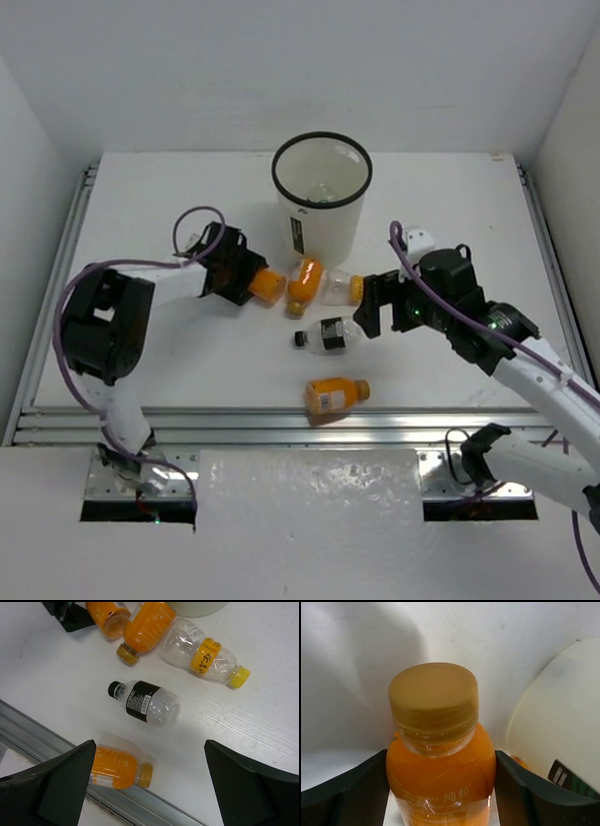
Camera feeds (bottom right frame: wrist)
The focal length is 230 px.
(1) What distance is the orange bottle at pixel [437, 791] from the camera at?
Solution: It's about 106 millimeters away.
